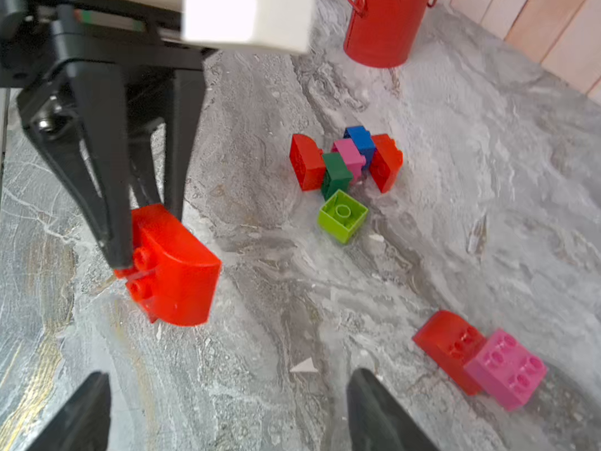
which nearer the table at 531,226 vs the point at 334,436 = the point at 334,436
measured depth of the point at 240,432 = 26 cm
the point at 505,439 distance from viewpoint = 29 cm
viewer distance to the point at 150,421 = 26 cm
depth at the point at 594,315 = 35 cm
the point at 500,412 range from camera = 30 cm
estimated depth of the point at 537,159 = 45 cm
